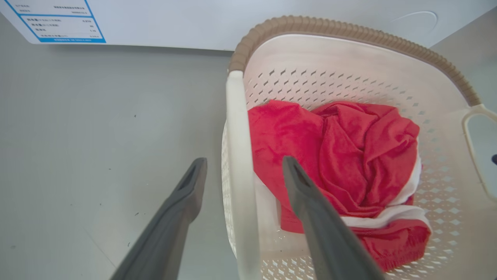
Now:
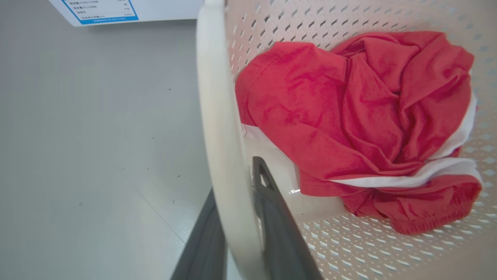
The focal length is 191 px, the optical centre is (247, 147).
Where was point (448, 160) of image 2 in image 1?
[402, 207]
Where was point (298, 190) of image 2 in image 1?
[279, 226]
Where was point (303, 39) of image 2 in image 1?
[290, 100]
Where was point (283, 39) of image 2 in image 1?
[275, 98]
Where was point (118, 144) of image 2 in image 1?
[121, 167]
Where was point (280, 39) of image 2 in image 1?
[273, 98]
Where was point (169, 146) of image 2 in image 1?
[168, 174]
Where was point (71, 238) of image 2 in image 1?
[56, 253]
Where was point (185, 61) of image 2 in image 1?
[193, 104]
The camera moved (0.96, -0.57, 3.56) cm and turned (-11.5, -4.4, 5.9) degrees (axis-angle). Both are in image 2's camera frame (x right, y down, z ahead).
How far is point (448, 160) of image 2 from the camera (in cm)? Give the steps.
In image 1: (402, 207)
Lens distortion: too large to triangulate
Estimated depth ≈ 17.4 cm
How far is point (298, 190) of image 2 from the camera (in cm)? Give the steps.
In image 1: (279, 226)
Lens distortion: small
Without the rotation = (279, 226) rotated by (11.5, 4.4, -5.9) degrees = (298, 181)
Disparity in y = 181 - 190 = -9 px, too small to triangulate
Estimated depth ≈ 22.3 cm
